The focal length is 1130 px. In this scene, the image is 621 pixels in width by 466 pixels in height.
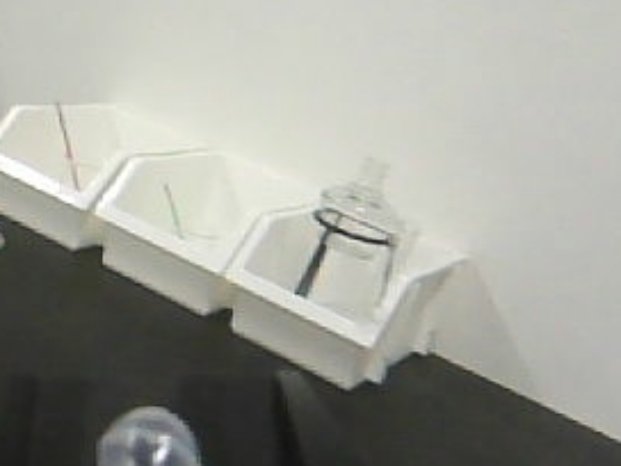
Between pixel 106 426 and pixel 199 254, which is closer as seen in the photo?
pixel 106 426

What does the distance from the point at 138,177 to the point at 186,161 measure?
0.097 metres

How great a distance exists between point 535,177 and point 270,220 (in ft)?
0.929

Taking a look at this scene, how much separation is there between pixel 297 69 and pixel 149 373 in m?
0.462

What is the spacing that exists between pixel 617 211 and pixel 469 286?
0.555 feet

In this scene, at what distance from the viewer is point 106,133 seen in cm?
135.4

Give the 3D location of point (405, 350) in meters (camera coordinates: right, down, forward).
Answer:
(0.094, 0.119, 1.186)

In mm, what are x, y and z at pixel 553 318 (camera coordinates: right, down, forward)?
(245, 86, 1213)

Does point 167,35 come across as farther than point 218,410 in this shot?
Yes

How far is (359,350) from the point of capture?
1051mm

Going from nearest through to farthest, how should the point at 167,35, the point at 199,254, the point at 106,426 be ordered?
the point at 106,426, the point at 199,254, the point at 167,35

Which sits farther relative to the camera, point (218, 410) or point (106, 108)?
point (106, 108)

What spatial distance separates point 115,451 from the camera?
0.097 meters

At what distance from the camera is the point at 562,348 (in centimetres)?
121.3

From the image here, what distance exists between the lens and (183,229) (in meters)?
1.277

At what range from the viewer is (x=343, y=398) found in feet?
3.444

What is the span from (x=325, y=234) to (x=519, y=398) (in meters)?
0.284

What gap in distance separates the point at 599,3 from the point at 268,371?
493 mm

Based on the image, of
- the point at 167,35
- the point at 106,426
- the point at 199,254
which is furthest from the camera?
the point at 167,35

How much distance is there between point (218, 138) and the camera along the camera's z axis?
133.0 centimetres

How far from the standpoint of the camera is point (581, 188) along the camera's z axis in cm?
118.6

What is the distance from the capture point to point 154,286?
45.06 inches

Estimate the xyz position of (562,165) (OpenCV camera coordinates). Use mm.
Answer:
(252, -69, 1189)
